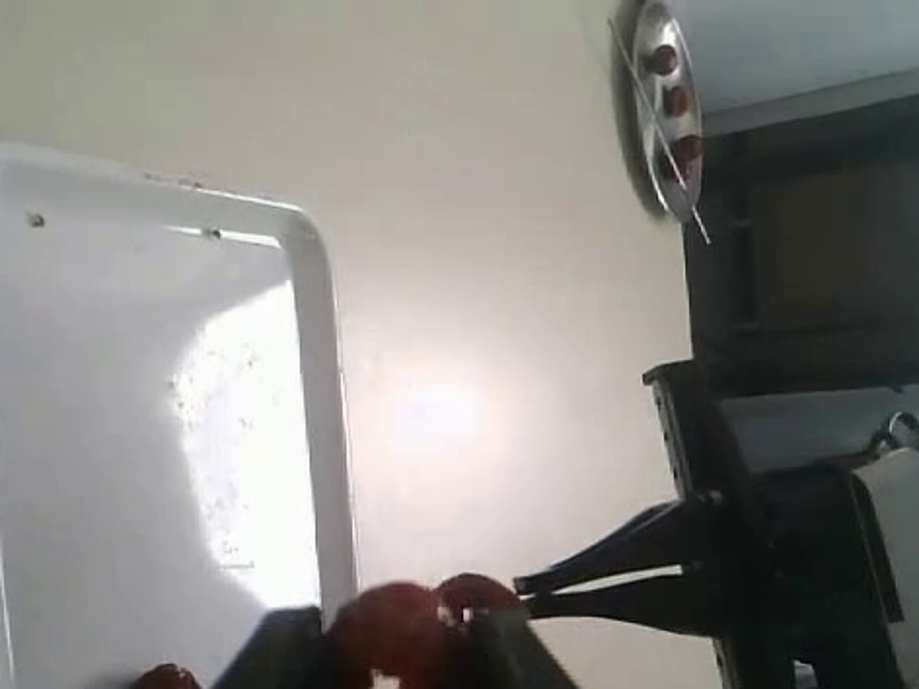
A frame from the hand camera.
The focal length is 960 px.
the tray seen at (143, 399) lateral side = left
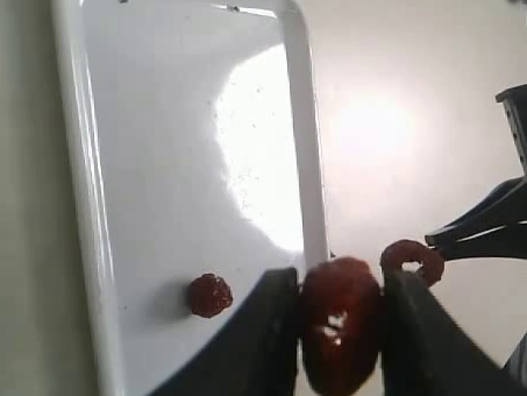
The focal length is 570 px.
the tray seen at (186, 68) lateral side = left
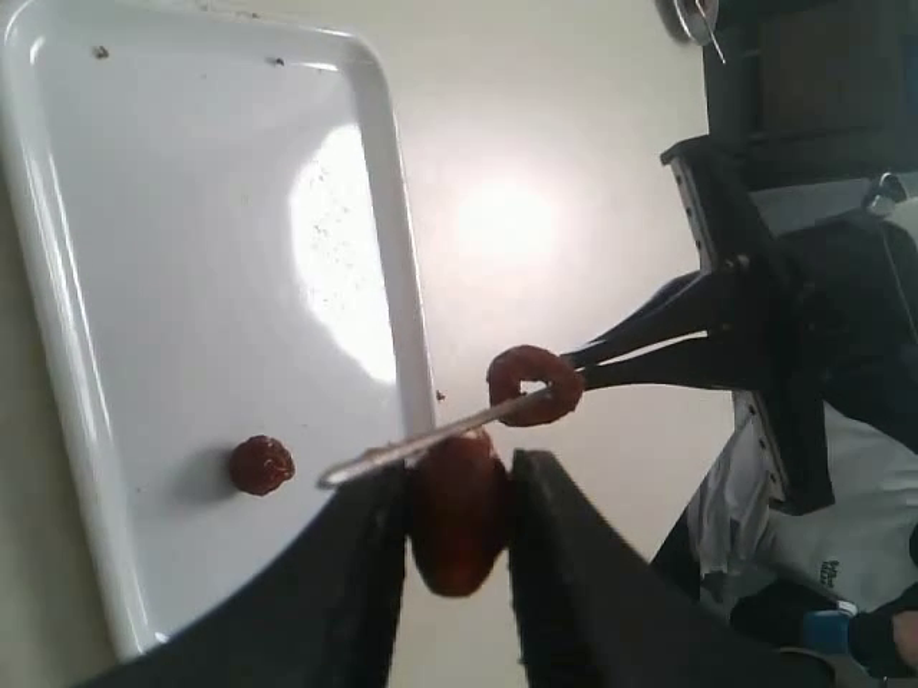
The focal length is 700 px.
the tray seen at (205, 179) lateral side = left
